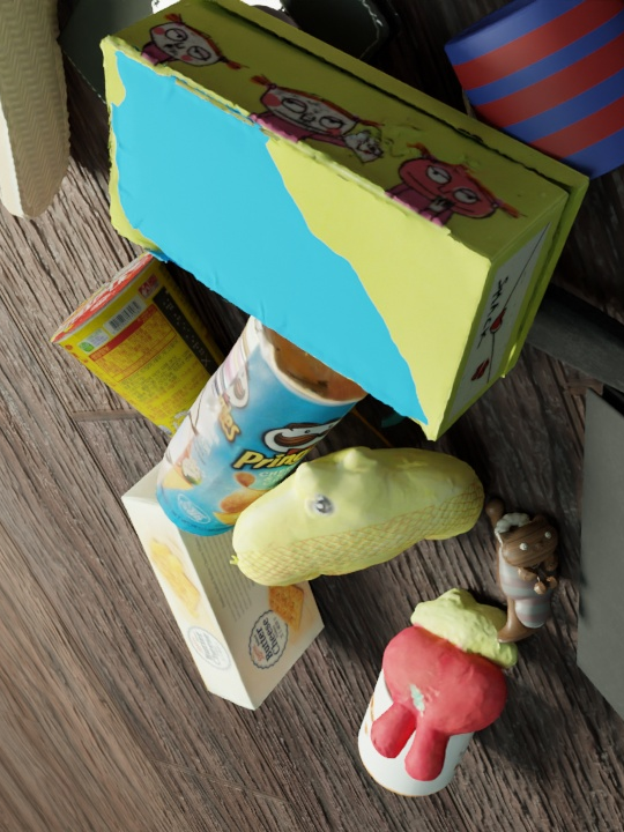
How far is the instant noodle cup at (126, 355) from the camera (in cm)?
76.1
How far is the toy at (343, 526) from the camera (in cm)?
68.0
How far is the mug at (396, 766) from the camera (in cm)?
82.0
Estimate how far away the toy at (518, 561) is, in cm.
68.9
